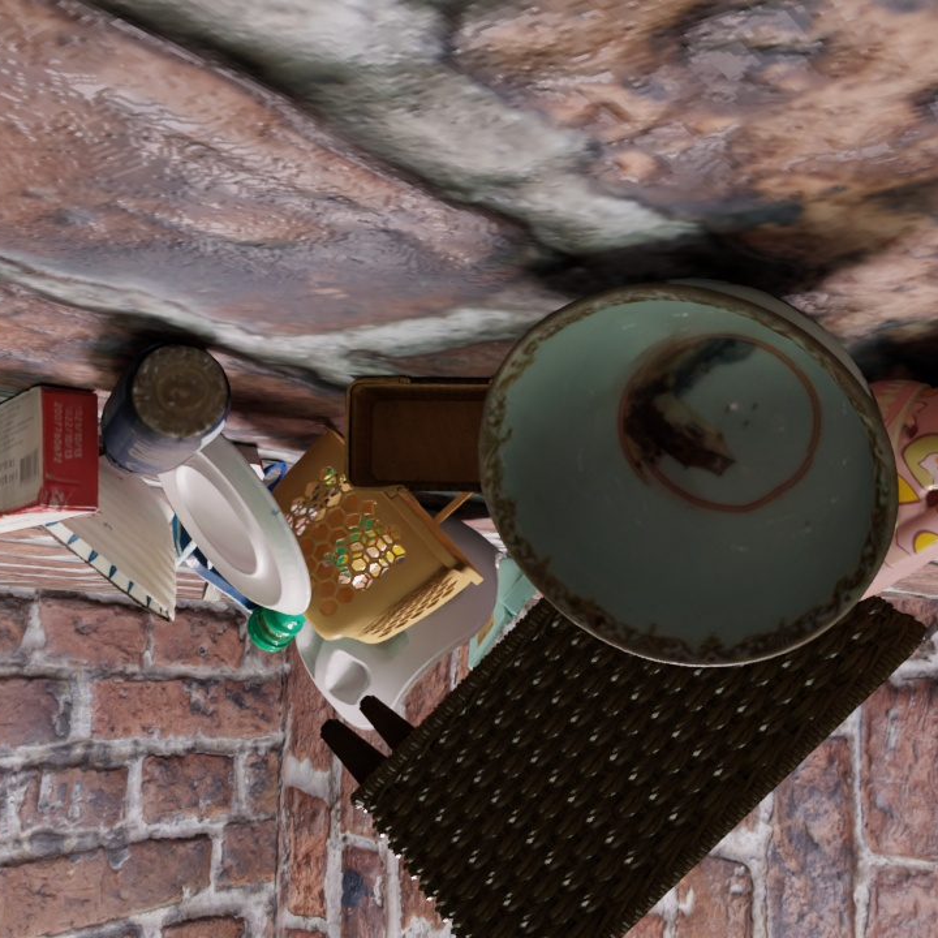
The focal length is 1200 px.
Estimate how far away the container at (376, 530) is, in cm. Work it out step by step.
Endpoints: (332, 429), (386, 640)
Actual size: about 15.2 cm
Apparent size = sqrt((386 - 332)^2 + (640 - 429)^2) = 218 px
Distance = focal length * actual size / apparent size = 1200 * 15.2 / 218 = 83.7 cm
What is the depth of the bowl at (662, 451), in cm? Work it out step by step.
Endpoints: (478, 474), (898, 474)
Actual size: about 17.3 cm
Apparent size = 898 - 478 = 420 px
Distance = focal length * actual size / apparent size = 1200 * 17.3 / 420 = 49.4 cm
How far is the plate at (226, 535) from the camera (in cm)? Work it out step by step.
Endpoints: (191, 456), (300, 614)
Actual size: about 12.1 cm
Apparent size = sqrt((300 - 191)^2 + (614 - 456)^2) = 192 px
Distance = focal length * actual size / apparent size = 1200 * 12.1 / 192 = 75.6 cm
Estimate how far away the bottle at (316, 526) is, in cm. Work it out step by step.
Endpoints: (251, 617), (413, 617)
Actual size: about 14.3 cm
Apparent size = 413 - 251 = 162 px
Distance = focal length * actual size / apparent size = 1200 * 14.3 / 162 = 105.9 cm
